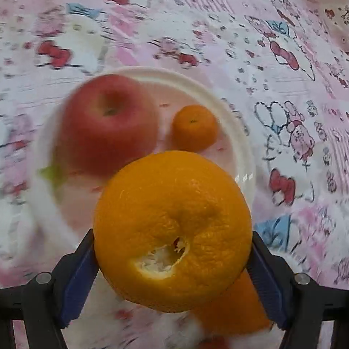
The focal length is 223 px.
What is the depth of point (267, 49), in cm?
28.1
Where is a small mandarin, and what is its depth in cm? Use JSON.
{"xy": [195, 128], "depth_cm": 19.3}
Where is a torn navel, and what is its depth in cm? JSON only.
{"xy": [163, 257], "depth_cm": 8.7}
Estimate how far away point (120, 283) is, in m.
0.09
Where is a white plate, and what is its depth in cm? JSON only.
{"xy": [238, 146], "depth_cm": 21.4}
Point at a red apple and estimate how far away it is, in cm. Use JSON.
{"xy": [109, 124], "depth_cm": 14.0}
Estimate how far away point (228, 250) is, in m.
0.09
